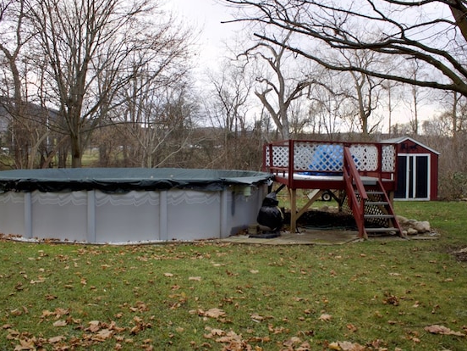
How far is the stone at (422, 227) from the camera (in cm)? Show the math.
Opposite edges: (413, 226), (430, 226)
Physical span ≈ 35.3 cm
Span in pixels = 430 - 413 = 17 px
Focal length ≈ 420 px
Depth = focal length × physical span / span in pixels = 420 × 35.3 / 17 = 872.1 cm
